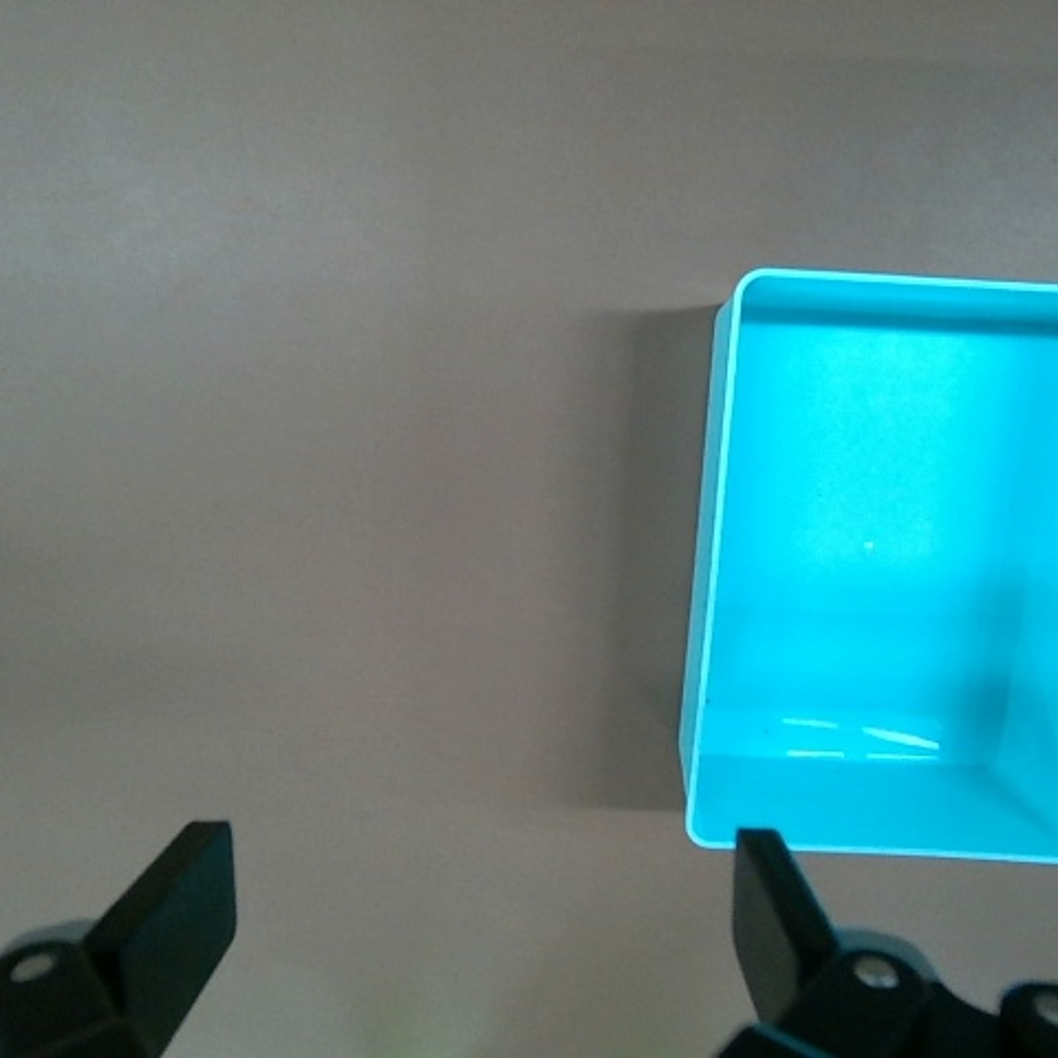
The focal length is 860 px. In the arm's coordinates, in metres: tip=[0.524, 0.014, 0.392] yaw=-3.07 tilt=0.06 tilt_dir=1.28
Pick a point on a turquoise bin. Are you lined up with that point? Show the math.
Turquoise bin: pixel (942, 457)
Where the gripper would land: (536, 537)
Offset right in the picture ≈ 0.237 m
Offset up in the picture ≈ 0.042 m
Picture right, in the arm's axes = (cos(yaw), sin(yaw)) = (cos(-3.07), sin(-3.07)) = (-0.997, -0.072)
Picture up, in the arm's axes = (-sin(yaw), cos(yaw)) = (0.072, -0.997)
Move = offset right * picture right + offset up * picture up = 0.237 * (-0.997, -0.072) + 0.042 * (0.072, -0.997) = (-0.233, -0.059) m
Goal = tip + move = (0.524, 0.014) + (-0.233, -0.059) = (0.291, -0.045) m
Distance to move = sqrt((-0.233)^2 + (-0.059)^2) = 0.240 m
Lined up (within 0.02 m)? 0.240 >= 0.02, so no
